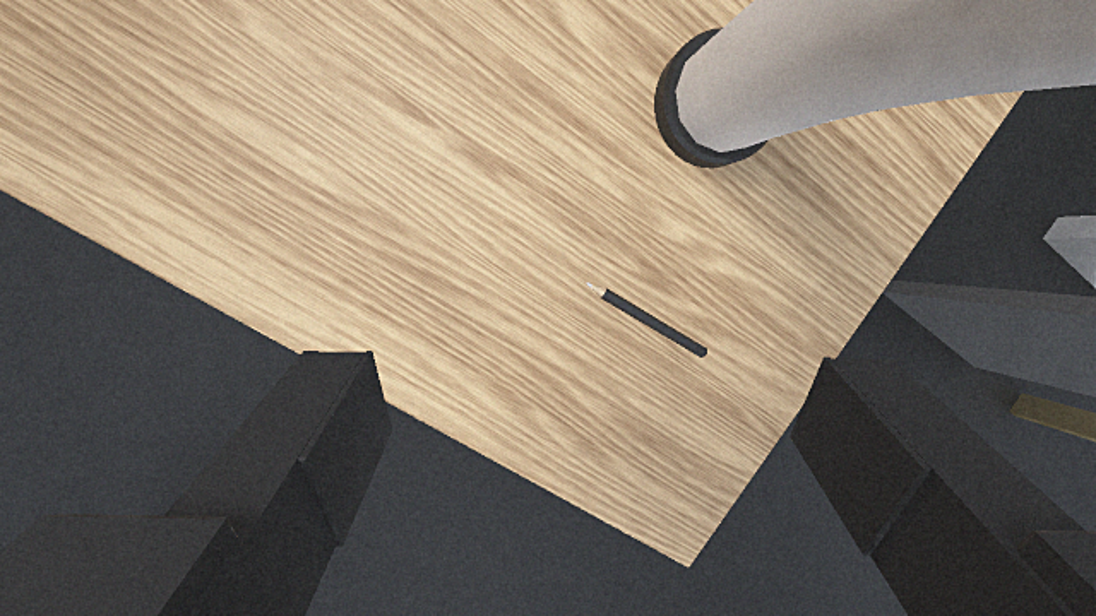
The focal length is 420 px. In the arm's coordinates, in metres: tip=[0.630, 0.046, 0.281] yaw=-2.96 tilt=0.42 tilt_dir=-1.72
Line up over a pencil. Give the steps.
Pencil: pixel (649, 320)
Going straight down, the gripper lands at: (521, 291)
Error right in the picture ≈ 0.098 m
Error up in the picture ≈ -0.022 m
Picture right, in the arm's axes = (cos(yaw), sin(yaw)) = (cos(-2.96), sin(-2.96)) = (-0.984, -0.181)
Picture up, in the arm's axes = (-sin(yaw), cos(yaw)) = (0.181, -0.984)
Move = error right * picture right + error up * picture up = 0.098 * (-0.984, -0.181) + (-0.022) * (0.181, -0.984) = (-0.100, 0.004) m
Goal = tip + move = (0.630, 0.046) + (-0.100, 0.004) = (0.530, 0.050) m
Length of the move = sqrt((-0.100)^2 + 0.004^2) = 0.100 m
Lined up to begin with (within 0.02 m)? 0.100 >= 0.02, so no
